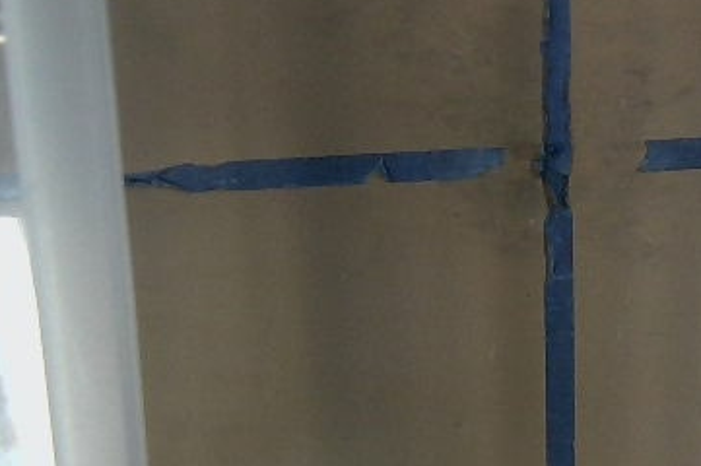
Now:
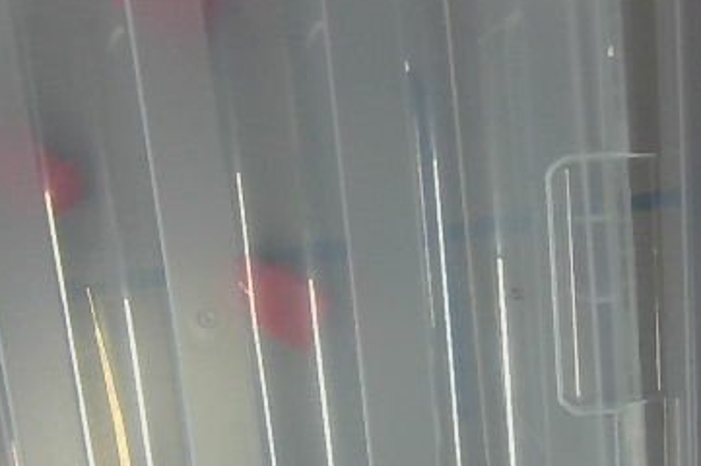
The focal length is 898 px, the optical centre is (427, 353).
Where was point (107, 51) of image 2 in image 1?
out of view
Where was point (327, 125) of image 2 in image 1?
out of view
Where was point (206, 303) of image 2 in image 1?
out of view
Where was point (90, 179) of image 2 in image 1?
out of view
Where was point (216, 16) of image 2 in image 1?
out of view
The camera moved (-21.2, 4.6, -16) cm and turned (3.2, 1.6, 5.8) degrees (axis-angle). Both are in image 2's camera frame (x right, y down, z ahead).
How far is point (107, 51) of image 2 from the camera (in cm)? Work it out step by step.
Same point in image 1: out of view, so can't triangulate
Depth by eye ~ 31.9 cm
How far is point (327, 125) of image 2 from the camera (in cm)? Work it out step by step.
Same point in image 1: out of view, so can't triangulate
Depth by eye ~ 32.4 cm
